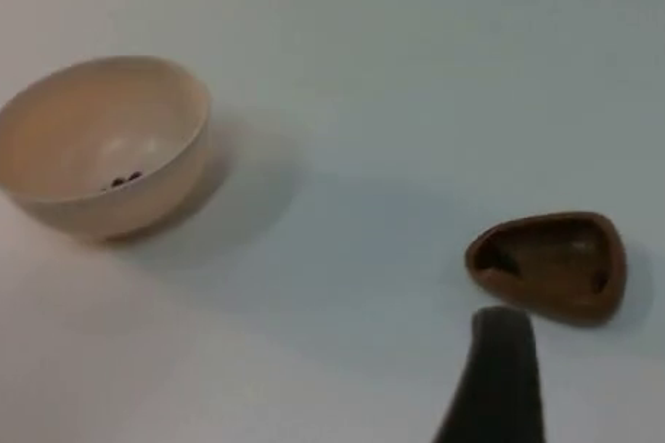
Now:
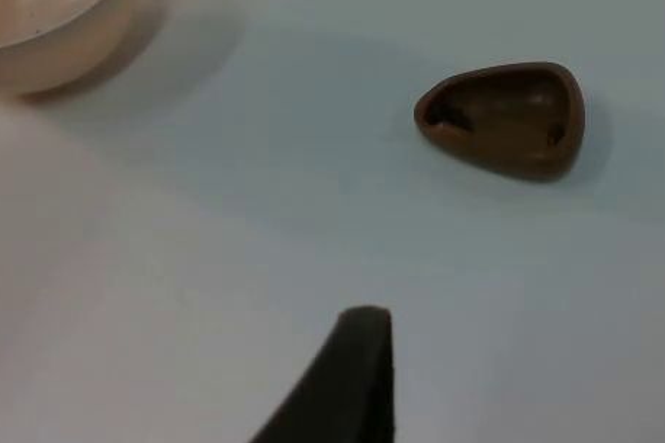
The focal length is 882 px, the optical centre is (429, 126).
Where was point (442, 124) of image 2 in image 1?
[491, 269]
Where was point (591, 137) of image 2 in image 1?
[633, 283]
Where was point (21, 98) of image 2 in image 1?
[102, 240]
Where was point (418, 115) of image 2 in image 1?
[468, 261]
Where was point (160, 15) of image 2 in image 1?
[229, 164]
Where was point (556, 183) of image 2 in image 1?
[602, 328]
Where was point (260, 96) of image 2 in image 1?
[320, 240]
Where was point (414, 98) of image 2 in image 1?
[464, 244]
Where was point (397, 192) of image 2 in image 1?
[449, 334]
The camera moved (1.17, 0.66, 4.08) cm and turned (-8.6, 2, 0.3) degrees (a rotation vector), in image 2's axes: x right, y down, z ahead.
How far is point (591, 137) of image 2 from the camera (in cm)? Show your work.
In image 1: (633, 283)
Lens distortion: small
Without the rotation = (633, 283) rotated by (8.6, -2, -0.3) degrees = (598, 147)
Shift in y = 147 − 137 = 10 px
Pixels from centre = 147 − 126 = 21 px
Depth = (focal length × move down − pixels from centre × move ahead) ÷ shift = (882 × 0.66 − 21 × 4.08) ÷ 10 = (582.12 − 85.68) ÷ 10 = 496.44 ÷ 10 = 49.6 cm
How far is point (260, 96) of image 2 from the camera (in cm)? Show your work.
In image 1: (320, 240)
Lens distortion: small
Without the rotation = (320, 240) rotated by (8.6, -2, -0.3) degrees = (290, 108)
Shift in x = 290 − 260 = 30 px
Pixels from centre = 290 − 429 = -139 px
Depth = (focal length × move right − pixels from centre × move ahead) ÷ shift = (882 × 1.17 − (-139) × 4.08) ÷ 30 = (1031.94 − (-567.12)) ÷ 30 = 1599.06 ÷ 30 = 53.3 cm
